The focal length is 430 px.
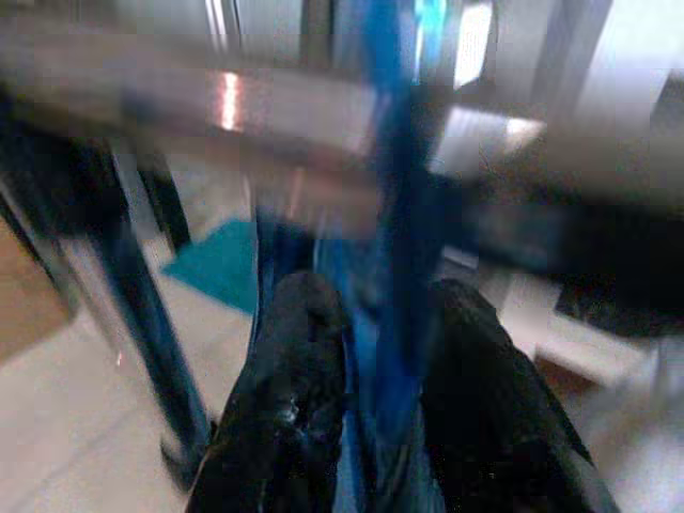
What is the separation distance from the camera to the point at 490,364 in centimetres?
6.5

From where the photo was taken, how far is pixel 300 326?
7.1cm

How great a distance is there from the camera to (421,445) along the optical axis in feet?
0.25

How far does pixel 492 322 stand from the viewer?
0.252 ft

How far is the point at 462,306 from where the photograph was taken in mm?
77

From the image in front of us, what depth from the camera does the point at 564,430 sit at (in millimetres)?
58
